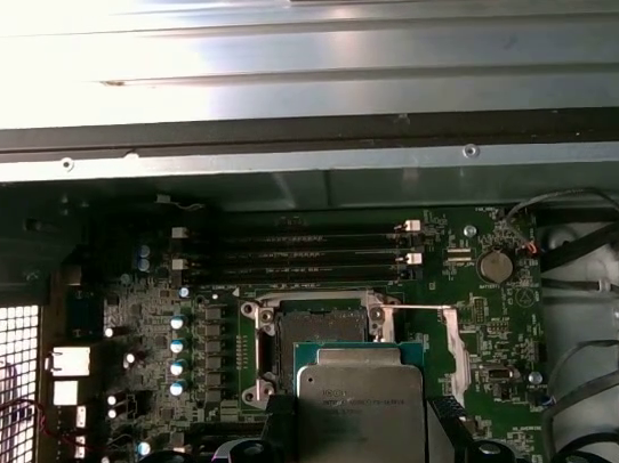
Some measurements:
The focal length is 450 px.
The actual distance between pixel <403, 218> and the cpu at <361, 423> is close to 171 mm.
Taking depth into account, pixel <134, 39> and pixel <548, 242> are 333 mm apart.
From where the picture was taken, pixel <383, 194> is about 255 mm away.
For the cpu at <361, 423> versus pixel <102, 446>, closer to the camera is the cpu at <361, 423>.
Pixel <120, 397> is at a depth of 293 mm.
